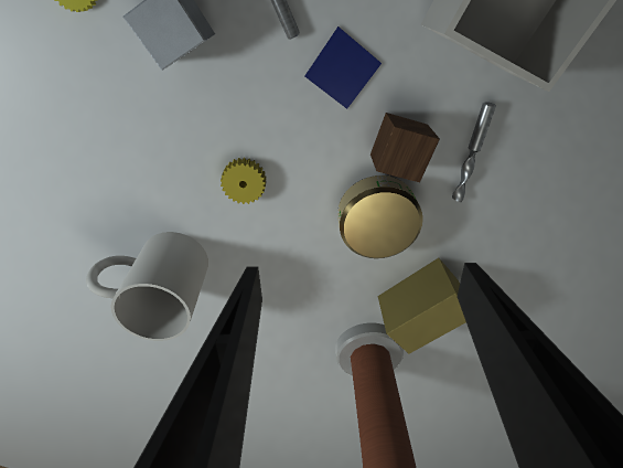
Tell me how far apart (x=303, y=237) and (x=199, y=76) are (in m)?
0.20

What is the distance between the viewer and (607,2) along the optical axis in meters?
0.28

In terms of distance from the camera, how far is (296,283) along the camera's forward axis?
1.614 ft

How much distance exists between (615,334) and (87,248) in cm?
68.7

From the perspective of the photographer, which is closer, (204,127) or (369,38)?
(369,38)

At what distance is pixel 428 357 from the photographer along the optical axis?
0.57 m

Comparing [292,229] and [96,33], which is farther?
[292,229]

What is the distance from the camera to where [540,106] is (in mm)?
385

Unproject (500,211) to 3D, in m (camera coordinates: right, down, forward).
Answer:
(0.207, -0.024, 0.444)

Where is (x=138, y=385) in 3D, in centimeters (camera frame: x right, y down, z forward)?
(-25.4, 22.3, 58.8)

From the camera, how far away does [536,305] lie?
51.8 centimetres

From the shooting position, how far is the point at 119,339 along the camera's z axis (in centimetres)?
53.7

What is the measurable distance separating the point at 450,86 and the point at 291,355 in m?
0.39

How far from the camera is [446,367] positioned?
57.8 centimetres

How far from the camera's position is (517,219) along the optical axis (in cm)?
44.9

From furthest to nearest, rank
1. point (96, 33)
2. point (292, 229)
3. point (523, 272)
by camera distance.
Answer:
point (523, 272)
point (292, 229)
point (96, 33)

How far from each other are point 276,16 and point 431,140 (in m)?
0.17
